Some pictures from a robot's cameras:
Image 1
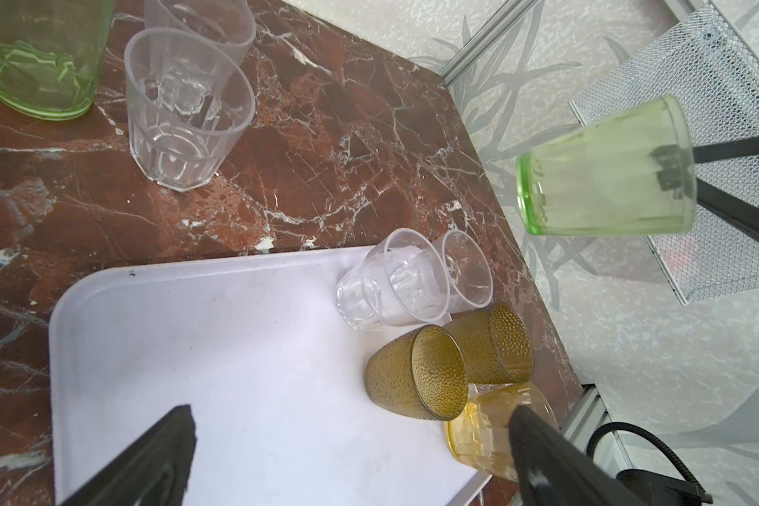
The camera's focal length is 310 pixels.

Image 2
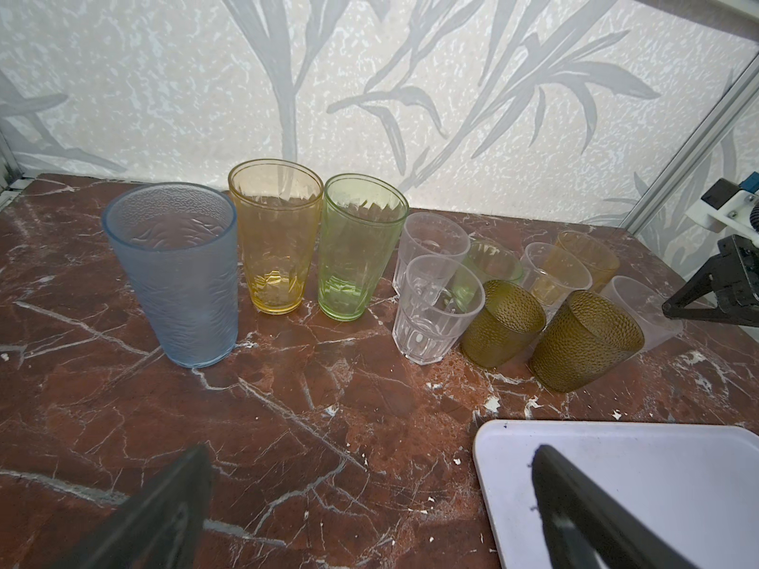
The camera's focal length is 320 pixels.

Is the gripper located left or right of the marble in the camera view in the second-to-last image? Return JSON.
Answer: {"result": "right"}
